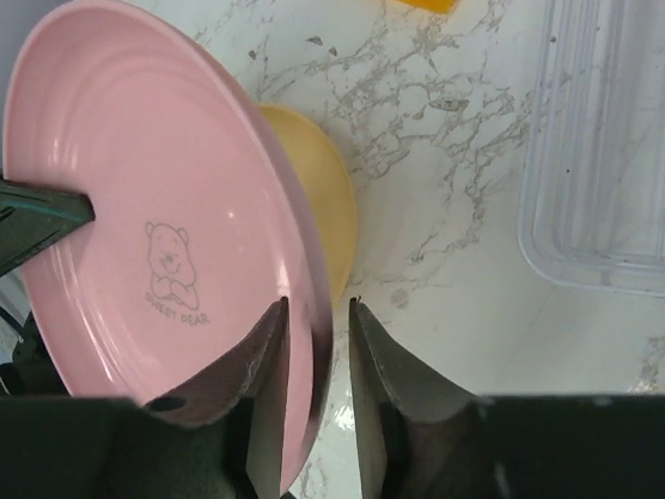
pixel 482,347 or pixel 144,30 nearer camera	Pixel 144,30.
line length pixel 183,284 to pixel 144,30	100 millimetres.
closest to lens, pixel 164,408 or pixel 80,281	Pixel 164,408.
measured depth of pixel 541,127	287 millimetres.
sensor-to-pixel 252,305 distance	175 millimetres.
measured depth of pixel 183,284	201 millimetres.
